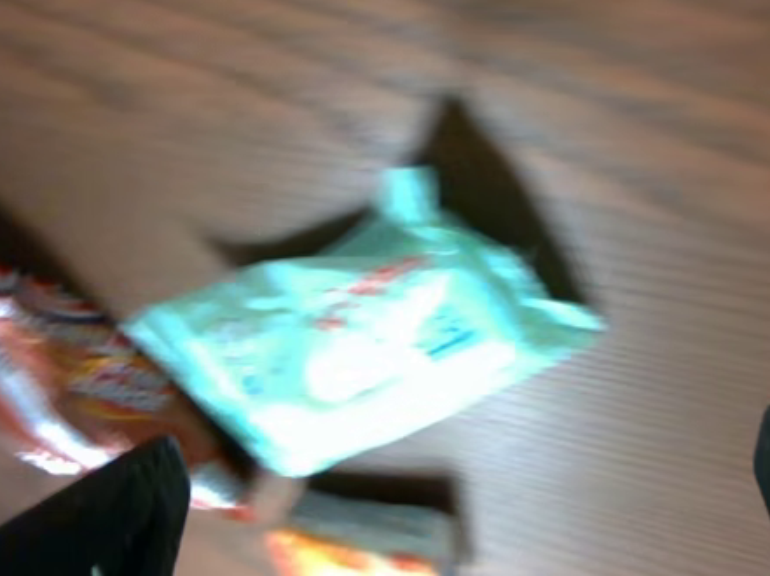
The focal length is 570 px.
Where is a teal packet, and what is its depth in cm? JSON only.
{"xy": [337, 348], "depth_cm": 16.7}
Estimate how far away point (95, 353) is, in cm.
21.9
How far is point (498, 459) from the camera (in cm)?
22.0
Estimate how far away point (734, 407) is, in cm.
18.6
